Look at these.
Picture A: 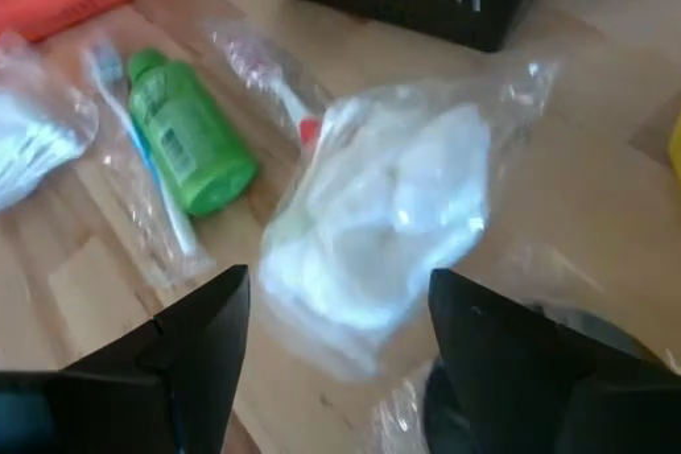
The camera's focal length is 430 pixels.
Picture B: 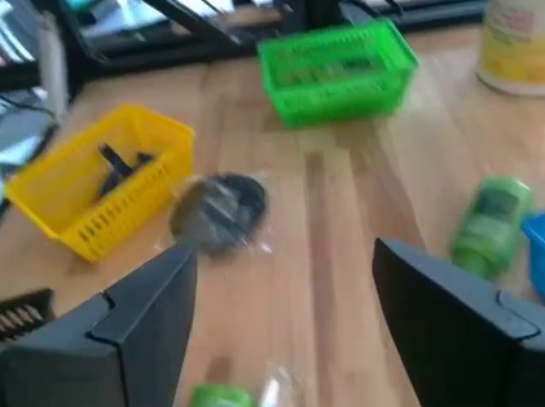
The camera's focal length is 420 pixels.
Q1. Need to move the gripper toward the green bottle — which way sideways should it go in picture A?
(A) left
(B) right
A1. (A) left

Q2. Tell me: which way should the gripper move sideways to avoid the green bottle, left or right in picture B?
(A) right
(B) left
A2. (B) left

